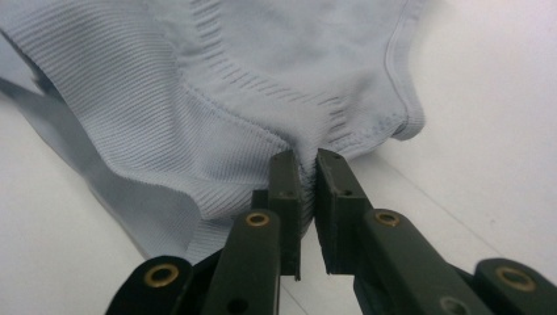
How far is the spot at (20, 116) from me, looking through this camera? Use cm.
About 17.6 cm.

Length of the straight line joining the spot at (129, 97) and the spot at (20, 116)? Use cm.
About 10.5 cm.

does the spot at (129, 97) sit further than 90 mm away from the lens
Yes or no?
Yes.

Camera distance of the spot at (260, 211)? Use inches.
About 2.9 in.

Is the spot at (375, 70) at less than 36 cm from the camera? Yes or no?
Yes.

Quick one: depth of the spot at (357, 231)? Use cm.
About 7.3 cm.

